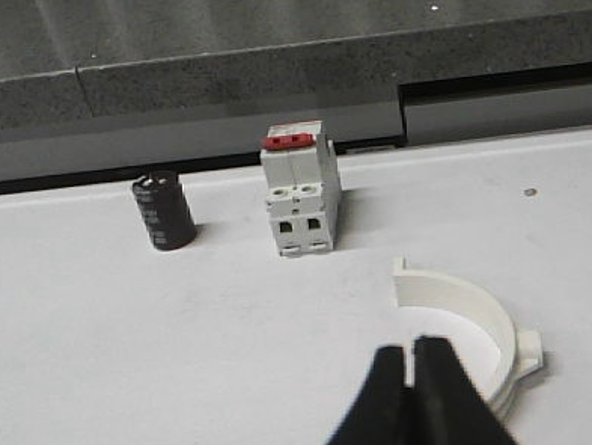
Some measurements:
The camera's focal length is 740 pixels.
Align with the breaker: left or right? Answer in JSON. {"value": "left"}
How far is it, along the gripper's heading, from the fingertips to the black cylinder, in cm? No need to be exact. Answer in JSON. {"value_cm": 35}
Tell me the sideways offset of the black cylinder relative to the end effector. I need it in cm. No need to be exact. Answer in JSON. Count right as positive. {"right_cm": -16}
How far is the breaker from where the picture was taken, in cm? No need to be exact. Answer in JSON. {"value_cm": 45}
